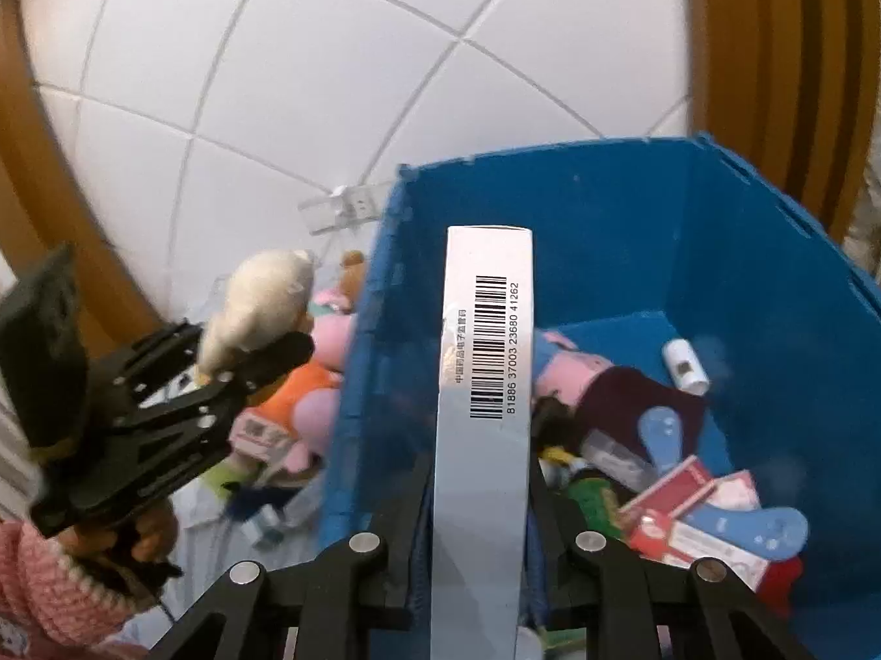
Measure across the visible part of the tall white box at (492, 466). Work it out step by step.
Real span ≈ 2.4 cm
Edge pixels: (434, 463), (527, 468)
Span in pixels = √((527 − 434)² + (468 − 463)²) = 93 px
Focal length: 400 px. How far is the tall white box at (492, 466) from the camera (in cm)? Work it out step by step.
Depth = focal length × real span / span in pixels = 400 × 2.4 / 93 = 10.3 cm
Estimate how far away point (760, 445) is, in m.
0.36
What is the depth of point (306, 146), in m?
0.67
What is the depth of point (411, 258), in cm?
35.4
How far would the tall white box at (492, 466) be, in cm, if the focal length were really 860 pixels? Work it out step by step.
Depth = focal length × real span / span in pixels = 860 × 2.4 / 93 = 22.2 cm
